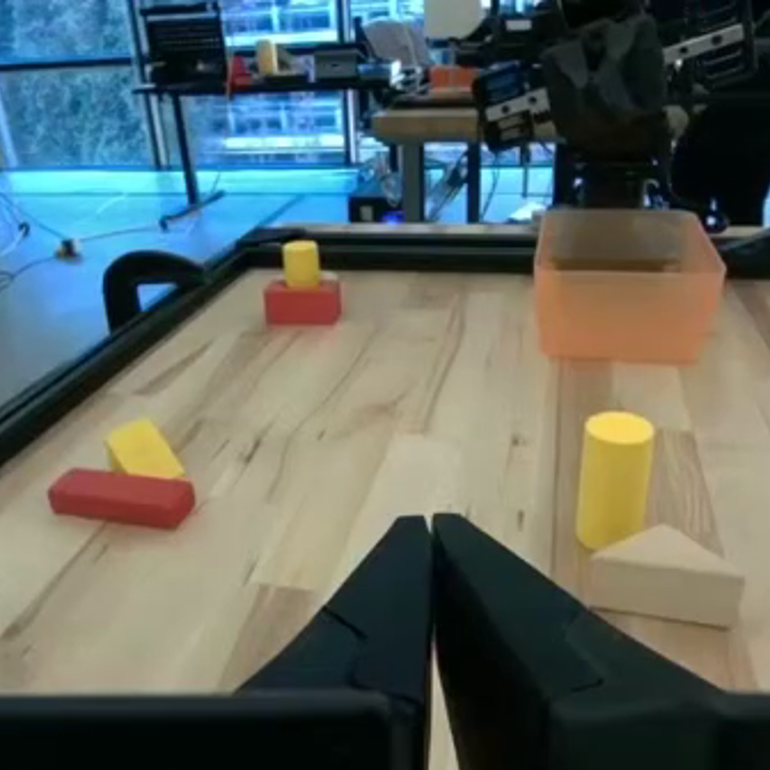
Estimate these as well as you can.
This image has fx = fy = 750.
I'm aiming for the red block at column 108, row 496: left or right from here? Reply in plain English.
With the gripper as reference, the red block at column 108, row 496 sits to the left.
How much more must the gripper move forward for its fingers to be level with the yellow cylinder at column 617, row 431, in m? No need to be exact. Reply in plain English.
In the gripper's forward direction, the gap from the tips to the yellow cylinder at column 617, row 431 measures 0.21 meters.
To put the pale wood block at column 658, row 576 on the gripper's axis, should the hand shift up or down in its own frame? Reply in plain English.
In the gripper's frame, pointing straight at the pale wood block at column 658, row 576 requires the gripper to move down.
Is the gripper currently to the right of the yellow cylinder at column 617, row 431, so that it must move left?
no
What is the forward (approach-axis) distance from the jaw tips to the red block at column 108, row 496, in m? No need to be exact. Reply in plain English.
The forward offset of the red block at column 108, row 496 from the gripper's fingertips along the gripper's pointing direction is 0.26 meters.
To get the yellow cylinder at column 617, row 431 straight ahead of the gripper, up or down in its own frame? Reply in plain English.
In the gripper's frame, pointing straight at the yellow cylinder at column 617, row 431 requires the gripper to move down.
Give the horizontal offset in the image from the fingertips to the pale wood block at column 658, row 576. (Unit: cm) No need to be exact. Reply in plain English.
The arm's lateral step to align the jaws with the pale wood block at column 658, row 576 is 11 centimeters to the right.
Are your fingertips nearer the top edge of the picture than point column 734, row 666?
Yes.
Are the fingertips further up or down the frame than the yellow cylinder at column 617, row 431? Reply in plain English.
In the frame, the fingertips appear further down.
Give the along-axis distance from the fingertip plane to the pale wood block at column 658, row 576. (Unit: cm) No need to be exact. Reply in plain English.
Moving straight along its axis, the tool tip reaches the level of the pale wood block at column 658, row 576 after 16 centimeters.
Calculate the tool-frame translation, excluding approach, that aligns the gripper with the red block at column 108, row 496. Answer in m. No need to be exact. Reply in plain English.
To center the red block at column 108, row 496 on the tool axis, the gripper moves 0.14 meters to the left and 0.12 meters down.
